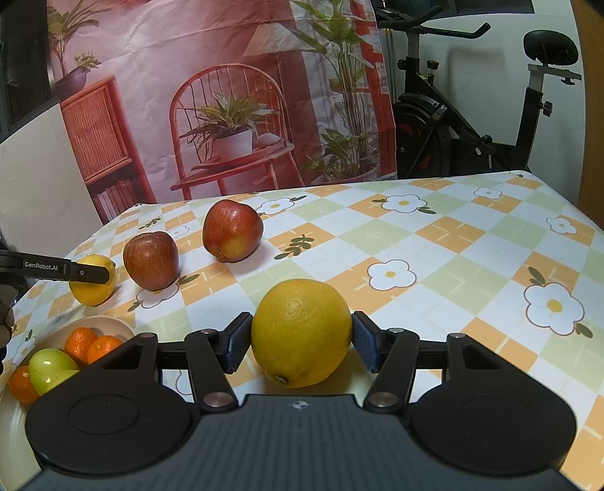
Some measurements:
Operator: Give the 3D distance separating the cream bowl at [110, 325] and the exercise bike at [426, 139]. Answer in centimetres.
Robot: 126.6 centimetres.
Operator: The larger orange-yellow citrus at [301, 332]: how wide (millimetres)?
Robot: 47 millimetres.
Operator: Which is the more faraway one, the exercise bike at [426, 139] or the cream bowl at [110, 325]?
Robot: The exercise bike.
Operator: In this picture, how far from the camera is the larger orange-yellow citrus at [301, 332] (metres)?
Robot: 0.116 metres.
